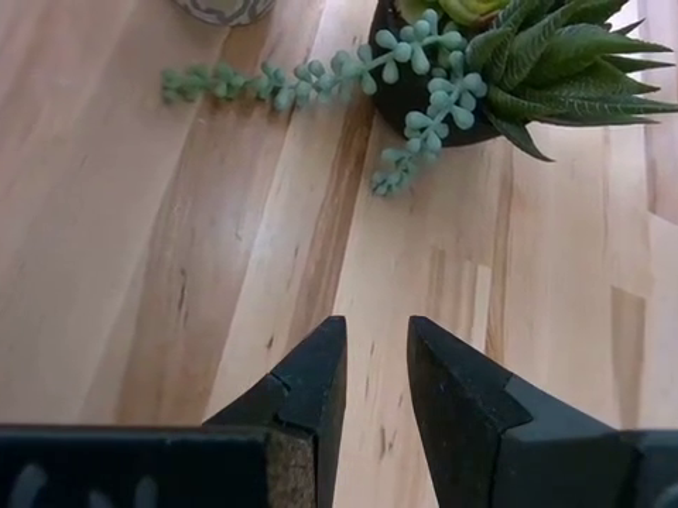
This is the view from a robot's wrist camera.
How far is it from pixel <499, 401> over to pixel <191, 26> (cm)?
~23.4 centimetres
the depth at pixel <516, 400> (cm)?
Its depth is about 6.6 centimetres.
How far is pixel <191, 26> from me, looking through this camera (cm)?
Its depth is about 23.0 centimetres.
Pixel <89, 129> — depth (cm)?
That's 19.7 centimetres.
Say the depth of pixel <499, 401>. In cm, please.
6.6 centimetres from the camera.
What distance is pixel <115, 356> from the camera at (cm)?
Roughly 17.6 centimetres.
